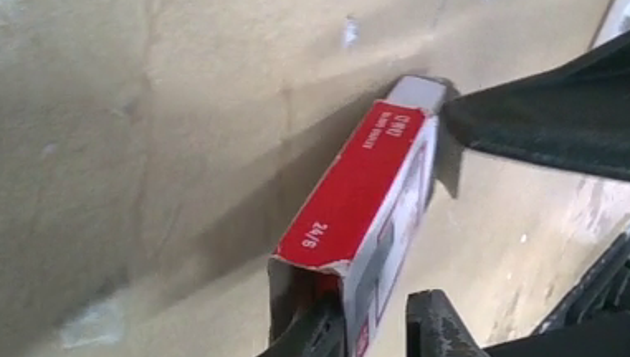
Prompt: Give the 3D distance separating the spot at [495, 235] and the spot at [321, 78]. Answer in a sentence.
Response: Taking depth into account, the spot at [495, 235] and the spot at [321, 78] are 169 millimeters apart.

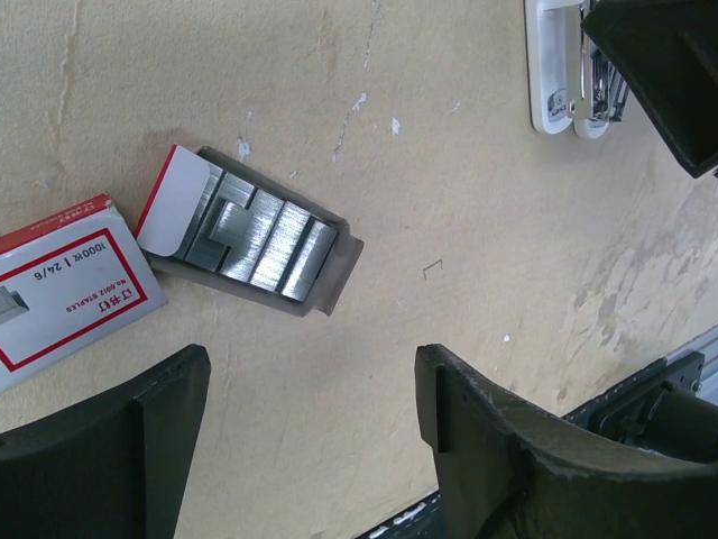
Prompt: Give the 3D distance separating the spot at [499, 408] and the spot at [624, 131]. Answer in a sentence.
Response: Taking depth into account, the spot at [499, 408] and the spot at [624, 131] are 295 millimeters apart.

